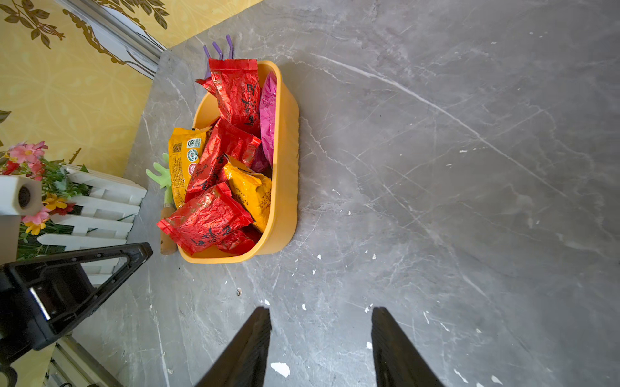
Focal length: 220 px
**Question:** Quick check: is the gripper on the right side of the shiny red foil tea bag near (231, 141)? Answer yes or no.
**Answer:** yes

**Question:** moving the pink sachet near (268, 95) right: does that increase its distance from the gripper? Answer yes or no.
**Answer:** no

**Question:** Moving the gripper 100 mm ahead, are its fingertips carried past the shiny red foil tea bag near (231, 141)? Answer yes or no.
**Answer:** no

